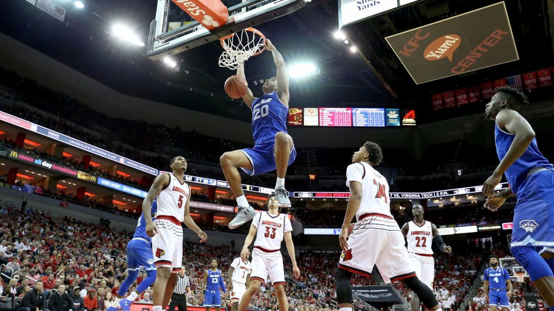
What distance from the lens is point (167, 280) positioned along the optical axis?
5.83 m

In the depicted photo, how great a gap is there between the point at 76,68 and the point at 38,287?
89.8 ft

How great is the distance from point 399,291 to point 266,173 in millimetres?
19874

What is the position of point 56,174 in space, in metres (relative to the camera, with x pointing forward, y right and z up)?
(29.38, -15.95, -1.37)

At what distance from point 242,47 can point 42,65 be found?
1107 inches

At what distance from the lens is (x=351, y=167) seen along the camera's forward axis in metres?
4.91

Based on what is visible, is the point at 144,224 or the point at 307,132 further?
the point at 307,132

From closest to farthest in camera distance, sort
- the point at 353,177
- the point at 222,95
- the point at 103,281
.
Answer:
the point at 353,177 → the point at 103,281 → the point at 222,95

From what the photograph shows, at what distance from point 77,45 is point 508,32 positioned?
27824 millimetres

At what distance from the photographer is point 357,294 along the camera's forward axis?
22016 mm

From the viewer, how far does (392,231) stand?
15.4 feet

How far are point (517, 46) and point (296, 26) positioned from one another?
13277 millimetres

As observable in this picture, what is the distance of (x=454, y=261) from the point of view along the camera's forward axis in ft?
101

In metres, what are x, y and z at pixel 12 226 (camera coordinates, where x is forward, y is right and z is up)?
(18.73, -12.19, -3.27)

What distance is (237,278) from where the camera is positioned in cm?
1091

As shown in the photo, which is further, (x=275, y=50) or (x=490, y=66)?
(x=490, y=66)

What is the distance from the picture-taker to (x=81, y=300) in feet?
34.0

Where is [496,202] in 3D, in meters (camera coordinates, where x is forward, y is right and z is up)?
(4.18, 2.25, -0.48)

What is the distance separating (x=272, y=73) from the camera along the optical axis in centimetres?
3020

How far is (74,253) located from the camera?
59.4 ft

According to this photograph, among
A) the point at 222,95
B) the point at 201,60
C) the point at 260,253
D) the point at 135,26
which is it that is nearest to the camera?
the point at 260,253

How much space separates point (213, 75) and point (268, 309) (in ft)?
69.1

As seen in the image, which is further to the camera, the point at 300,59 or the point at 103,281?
the point at 300,59
